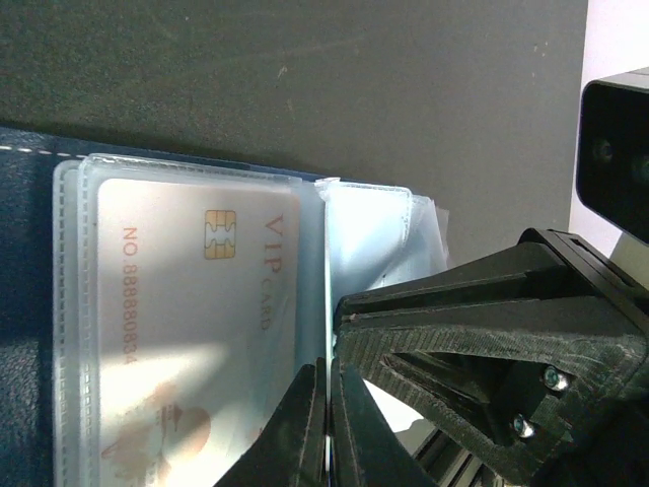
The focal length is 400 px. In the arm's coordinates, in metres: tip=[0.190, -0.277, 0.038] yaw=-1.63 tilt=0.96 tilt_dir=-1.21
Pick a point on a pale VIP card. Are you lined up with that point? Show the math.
Pale VIP card: at (193, 325)
Spot straight below the gripper: (266, 362)
Gap right in the image ≈ -0.022 m
Gap up in the image ≈ 0.016 m
Image right, in the arm's axes = (cos(yaw), sin(yaw)) = (cos(-1.63), sin(-1.63)) = (-0.059, -0.998)
Image up, in the arm's axes = (-sin(yaw), cos(yaw)) = (0.998, -0.059)
Move = gap right · image right + gap up · image up = -0.022 · (-0.059, -0.998) + 0.016 · (0.998, -0.059) = (0.017, 0.021) m
Goal = tip + move = (0.190, -0.277) + (0.017, 0.021) = (0.207, -0.256) m
Distance to move = √(0.017² + 0.021²) = 0.027 m
Lined up (within 0.02 m)? 0.027 ≥ 0.02, so no
